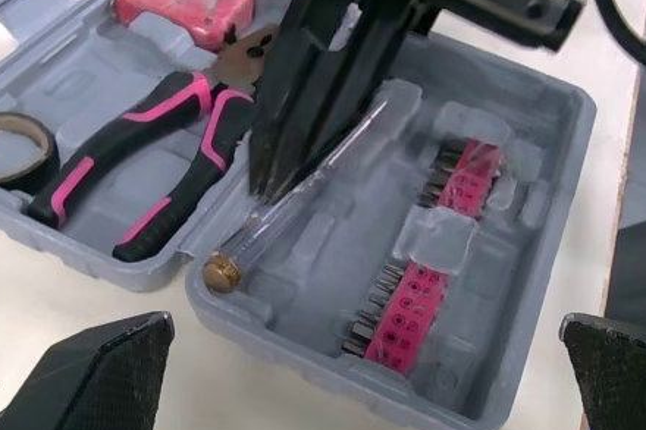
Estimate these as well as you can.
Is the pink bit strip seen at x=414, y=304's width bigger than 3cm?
No.
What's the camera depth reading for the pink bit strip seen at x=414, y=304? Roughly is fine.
~21cm.
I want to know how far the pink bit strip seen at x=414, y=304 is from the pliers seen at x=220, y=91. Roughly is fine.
~13cm.
